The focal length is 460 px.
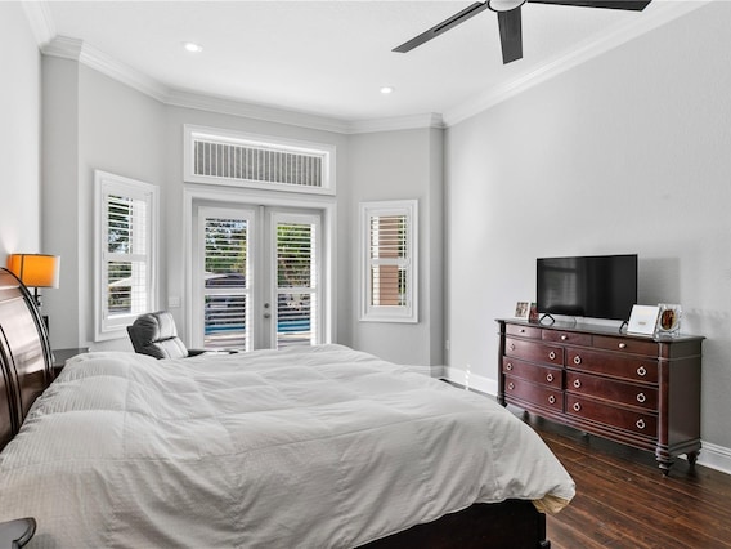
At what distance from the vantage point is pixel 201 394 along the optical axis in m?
2.03

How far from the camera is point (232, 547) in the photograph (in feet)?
4.42

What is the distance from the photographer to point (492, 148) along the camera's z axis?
514 centimetres

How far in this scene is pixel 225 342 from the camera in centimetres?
530

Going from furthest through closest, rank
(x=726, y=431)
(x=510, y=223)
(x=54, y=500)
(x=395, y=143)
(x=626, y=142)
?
(x=395, y=143)
(x=510, y=223)
(x=626, y=142)
(x=726, y=431)
(x=54, y=500)

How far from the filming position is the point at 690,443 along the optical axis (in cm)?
316

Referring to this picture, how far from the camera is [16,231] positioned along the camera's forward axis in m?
2.99

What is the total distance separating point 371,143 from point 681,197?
356 cm

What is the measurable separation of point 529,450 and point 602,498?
1245 millimetres

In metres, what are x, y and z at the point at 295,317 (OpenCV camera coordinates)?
(-0.87, 0.53, 5.72)

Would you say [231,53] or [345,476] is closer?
[345,476]

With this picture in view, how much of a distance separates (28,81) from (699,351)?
16.7 feet

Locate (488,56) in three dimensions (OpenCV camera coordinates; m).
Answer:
(1.10, -1.95, 4.18)

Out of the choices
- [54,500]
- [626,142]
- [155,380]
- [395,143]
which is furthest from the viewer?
[395,143]

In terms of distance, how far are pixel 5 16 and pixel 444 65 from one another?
3339 millimetres

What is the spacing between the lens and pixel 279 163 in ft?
18.4

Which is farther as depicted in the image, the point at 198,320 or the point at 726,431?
the point at 198,320

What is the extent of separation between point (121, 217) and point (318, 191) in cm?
228

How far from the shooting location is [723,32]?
315 cm

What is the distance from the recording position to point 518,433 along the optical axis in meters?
1.89

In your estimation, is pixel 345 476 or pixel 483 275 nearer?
pixel 345 476

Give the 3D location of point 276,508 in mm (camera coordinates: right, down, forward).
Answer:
(-275, 718, 1425)

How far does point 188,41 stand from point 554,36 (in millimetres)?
3050
